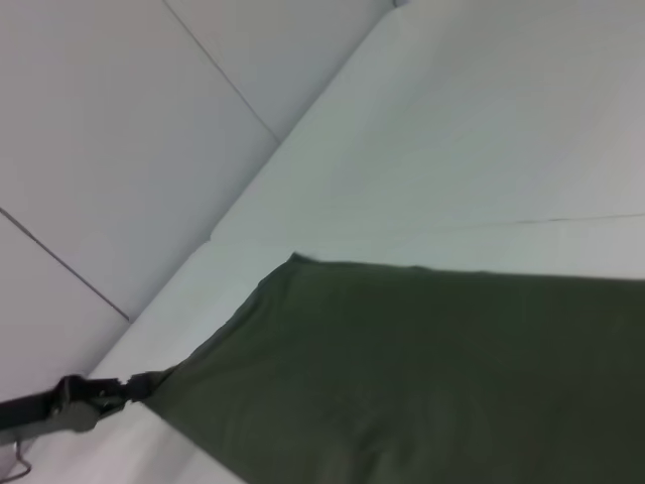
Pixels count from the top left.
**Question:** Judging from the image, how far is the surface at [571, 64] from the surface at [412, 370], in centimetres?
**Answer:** 37 centimetres

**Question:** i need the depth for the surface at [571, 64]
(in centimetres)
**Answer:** 62 centimetres

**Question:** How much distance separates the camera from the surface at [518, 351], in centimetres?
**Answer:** 40 centimetres

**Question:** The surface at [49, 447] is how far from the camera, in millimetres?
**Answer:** 769 millimetres

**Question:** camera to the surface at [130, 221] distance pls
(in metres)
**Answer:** 0.90 metres

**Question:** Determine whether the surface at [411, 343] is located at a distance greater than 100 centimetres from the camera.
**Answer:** No

